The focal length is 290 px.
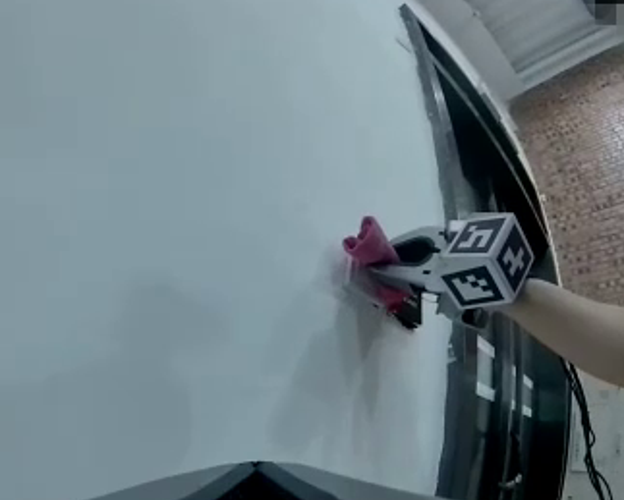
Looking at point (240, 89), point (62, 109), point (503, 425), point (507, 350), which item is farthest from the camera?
point (507, 350)

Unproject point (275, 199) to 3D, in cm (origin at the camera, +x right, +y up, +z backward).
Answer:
(-4.5, 6.4, -36.8)

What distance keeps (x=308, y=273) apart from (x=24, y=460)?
34.3 centimetres

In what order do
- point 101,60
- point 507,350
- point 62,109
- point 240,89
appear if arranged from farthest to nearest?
point 507,350 > point 240,89 > point 101,60 > point 62,109

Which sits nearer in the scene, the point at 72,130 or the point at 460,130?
the point at 72,130

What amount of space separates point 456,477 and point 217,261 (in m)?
0.533

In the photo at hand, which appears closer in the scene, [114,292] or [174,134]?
[114,292]

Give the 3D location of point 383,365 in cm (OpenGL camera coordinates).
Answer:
(10.6, -16.3, -39.5)

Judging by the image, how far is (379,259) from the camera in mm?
399

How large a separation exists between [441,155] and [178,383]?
837 mm

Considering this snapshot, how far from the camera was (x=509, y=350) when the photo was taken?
1208 mm

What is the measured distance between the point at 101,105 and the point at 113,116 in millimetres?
21

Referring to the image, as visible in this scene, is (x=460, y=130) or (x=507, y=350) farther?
(x=460, y=130)

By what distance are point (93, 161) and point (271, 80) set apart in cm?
31.9

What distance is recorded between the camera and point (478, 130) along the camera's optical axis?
4.677ft

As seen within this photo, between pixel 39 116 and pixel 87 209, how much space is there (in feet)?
0.394

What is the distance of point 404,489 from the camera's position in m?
0.346

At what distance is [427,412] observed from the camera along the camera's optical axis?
0.432 meters

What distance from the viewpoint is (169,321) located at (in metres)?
0.236

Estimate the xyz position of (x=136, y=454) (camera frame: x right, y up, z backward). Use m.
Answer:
(-0.142, -0.165, -0.173)

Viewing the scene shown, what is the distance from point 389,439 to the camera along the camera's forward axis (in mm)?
358

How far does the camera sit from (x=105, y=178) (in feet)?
0.790

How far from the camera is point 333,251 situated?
1.320 ft
